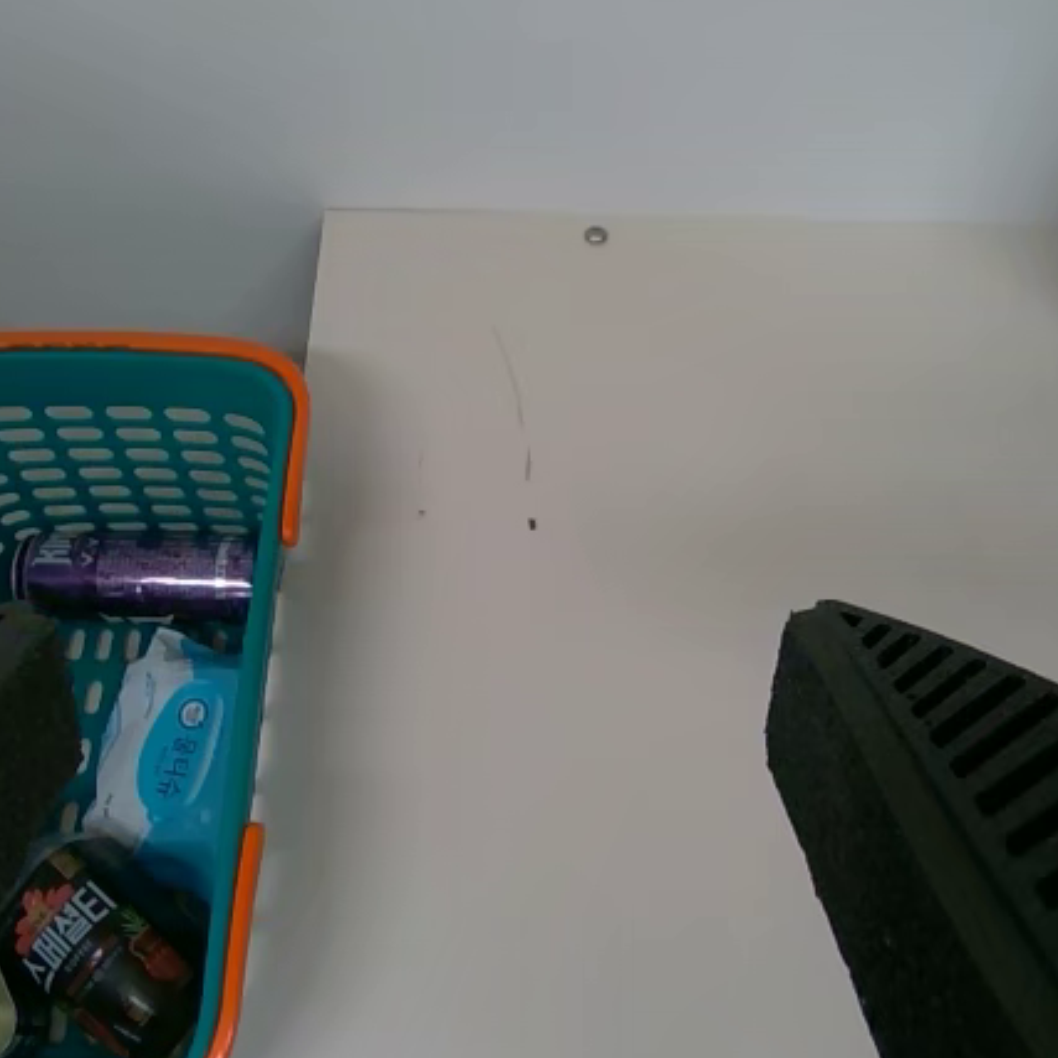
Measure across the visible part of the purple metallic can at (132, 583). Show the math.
Physical size: about 4.7 cm
Opposite edges: (131, 616), (134, 539)
Size in the image = sqrt((134 - 131)^2 + (616 - 539)^2) = 77 px
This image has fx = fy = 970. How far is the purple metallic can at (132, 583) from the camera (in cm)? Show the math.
Depth = focal length * physical size / size in the image = 970 * 4.7 / 77 = 59.2 cm
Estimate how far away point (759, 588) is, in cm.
48.7
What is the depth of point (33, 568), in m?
0.581
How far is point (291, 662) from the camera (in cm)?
46.7
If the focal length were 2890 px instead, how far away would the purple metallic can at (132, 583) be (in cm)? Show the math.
Depth = focal length * physical size / size in the image = 2890 * 4.7 / 77 = 176.4 cm
